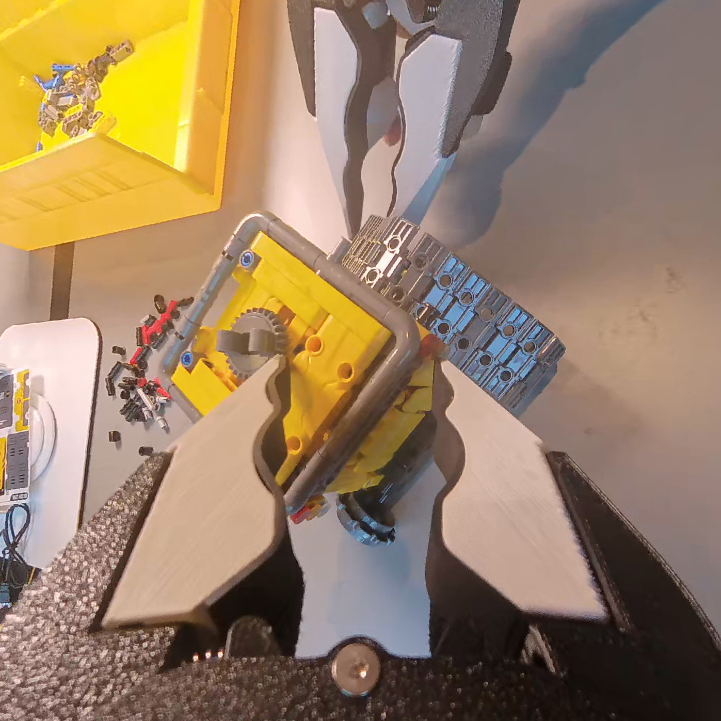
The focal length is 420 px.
Measured from the camera, pixel 171,94 sits behind pixel 422,428 by 20 centimetres.
Measured from the camera, pixel 66,188 sits behind pixel 670,636 by 27 centimetres.
Measured from the camera, pixel 381,102 sits behind pixel 509,668 by 19 centimetres.
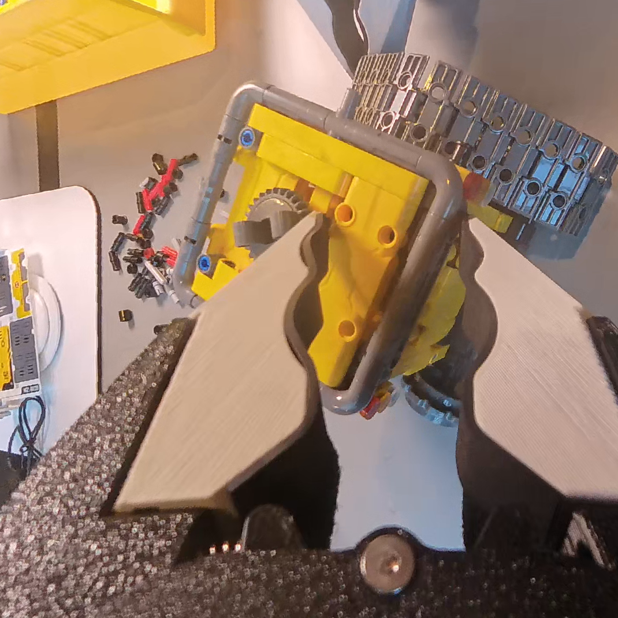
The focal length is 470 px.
Measured from the camera, pixel 136,100 sits behind pixel 331,362 by 23 centimetres.
Measured from the camera, pixel 186,170 sits behind pixel 358,454 by 7 centimetres.
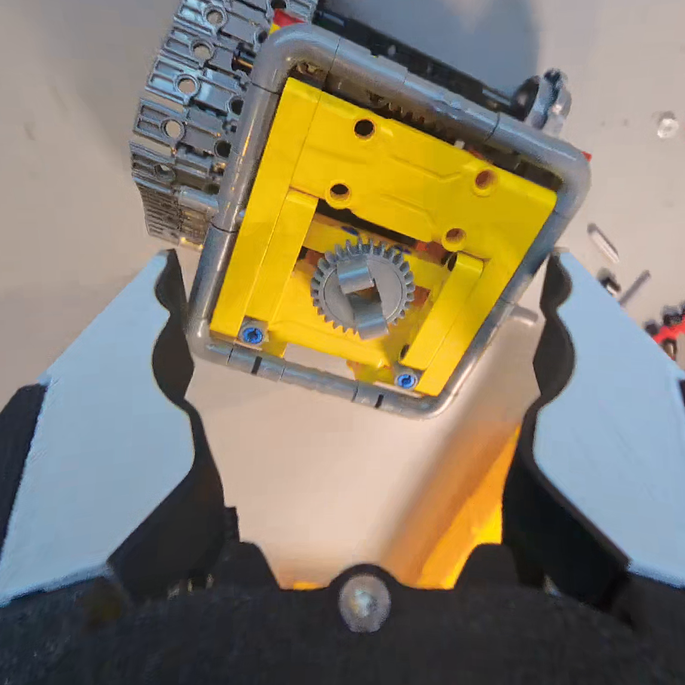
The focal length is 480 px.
Measured from the camera, pixel 56,440 sits behind pixel 74,627 by 2 centimetres.
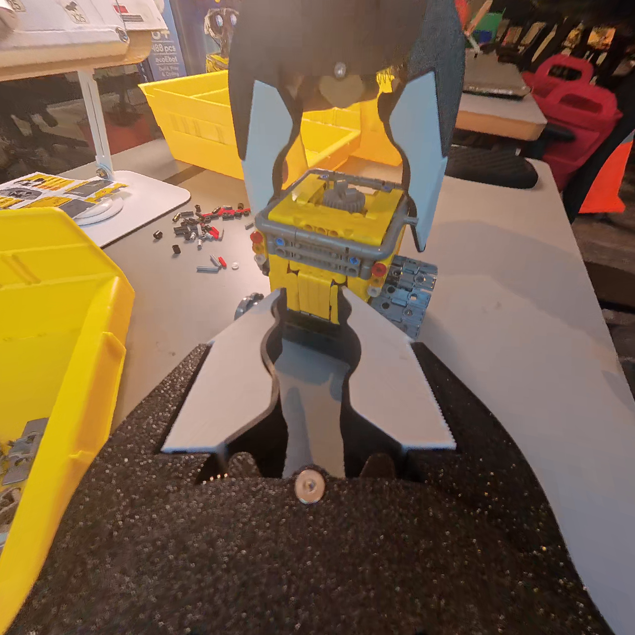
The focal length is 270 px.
Measured from the camera, pixel 326,453 sits behind pixel 376,373 by 10 centimetres.
